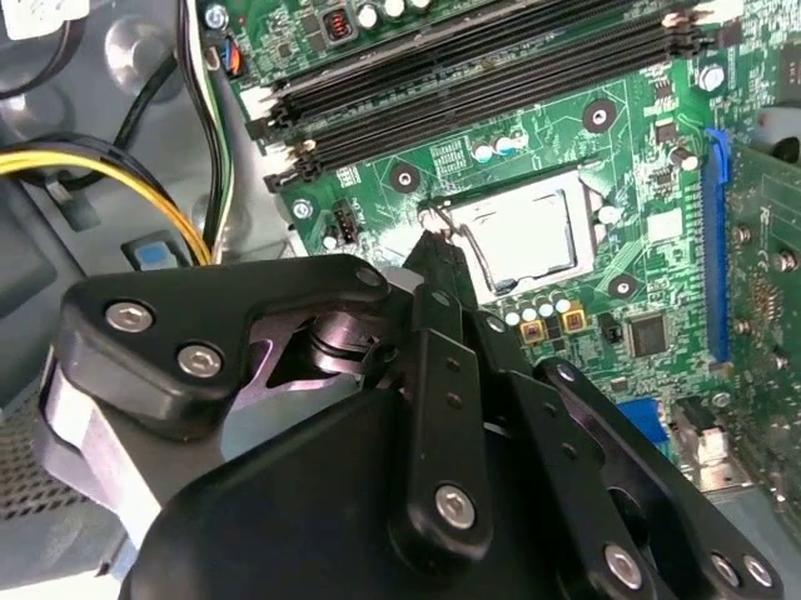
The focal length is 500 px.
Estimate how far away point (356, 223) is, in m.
0.21
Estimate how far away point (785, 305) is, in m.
0.16
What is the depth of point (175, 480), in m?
0.07
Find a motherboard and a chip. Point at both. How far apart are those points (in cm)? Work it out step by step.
Motherboard: pixel (582, 143), depth: about 18.7 cm
Chip: pixel (646, 336), depth: about 22.7 cm
Offset across the image: about 8.9 cm
Depth offset = 22.7 - 18.7 = 4.0 cm
Straight-line distance = sqrt(offset across the image^2 + depth offset^2) = sqrt(8.9^2 + 4.0^2) = 9.8 cm
